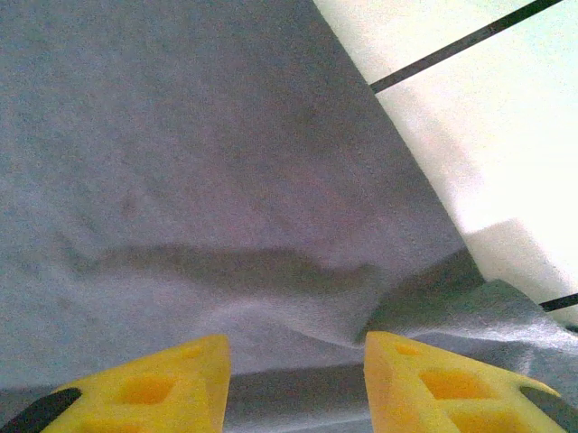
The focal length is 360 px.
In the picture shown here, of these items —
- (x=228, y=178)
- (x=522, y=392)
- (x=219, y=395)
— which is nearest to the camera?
(x=522, y=392)

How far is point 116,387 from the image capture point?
6.6 cm

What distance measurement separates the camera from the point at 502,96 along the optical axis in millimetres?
123

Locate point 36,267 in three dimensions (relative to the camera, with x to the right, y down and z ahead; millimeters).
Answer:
(-135, 25, 189)

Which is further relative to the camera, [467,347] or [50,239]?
[50,239]

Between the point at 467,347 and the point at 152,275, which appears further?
the point at 152,275

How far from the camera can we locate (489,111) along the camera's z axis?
4.91 inches

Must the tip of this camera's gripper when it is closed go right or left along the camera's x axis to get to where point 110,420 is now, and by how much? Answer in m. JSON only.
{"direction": "left", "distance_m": 0.031}

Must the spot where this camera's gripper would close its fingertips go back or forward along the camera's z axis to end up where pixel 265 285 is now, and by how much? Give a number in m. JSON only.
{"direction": "forward", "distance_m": 0.064}

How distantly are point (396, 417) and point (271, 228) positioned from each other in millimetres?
96

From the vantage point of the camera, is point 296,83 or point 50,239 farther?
point 50,239

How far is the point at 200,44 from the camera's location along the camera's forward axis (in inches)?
5.77

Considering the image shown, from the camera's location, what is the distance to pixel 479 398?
0.211ft

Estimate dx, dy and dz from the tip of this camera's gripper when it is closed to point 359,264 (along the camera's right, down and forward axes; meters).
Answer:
(0.027, -0.016, 0.052)

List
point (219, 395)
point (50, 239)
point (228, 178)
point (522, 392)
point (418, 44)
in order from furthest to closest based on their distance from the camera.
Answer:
point (50, 239) → point (228, 178) → point (418, 44) → point (219, 395) → point (522, 392)

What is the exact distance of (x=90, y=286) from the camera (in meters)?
0.182

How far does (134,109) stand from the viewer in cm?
15.9

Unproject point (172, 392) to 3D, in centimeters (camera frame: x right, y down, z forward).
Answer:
(-2.1, 3.1, 6.4)

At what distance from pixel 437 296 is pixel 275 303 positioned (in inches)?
2.64

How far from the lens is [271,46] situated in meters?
0.140

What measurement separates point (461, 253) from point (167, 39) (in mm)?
148

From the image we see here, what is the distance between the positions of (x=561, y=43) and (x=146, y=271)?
0.187 meters

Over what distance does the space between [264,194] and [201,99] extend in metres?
0.048

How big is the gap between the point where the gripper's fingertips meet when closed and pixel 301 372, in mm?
75

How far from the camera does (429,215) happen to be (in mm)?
136

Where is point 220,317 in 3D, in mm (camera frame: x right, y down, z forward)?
(-32, 46, 166)

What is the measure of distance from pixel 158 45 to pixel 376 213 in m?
0.116
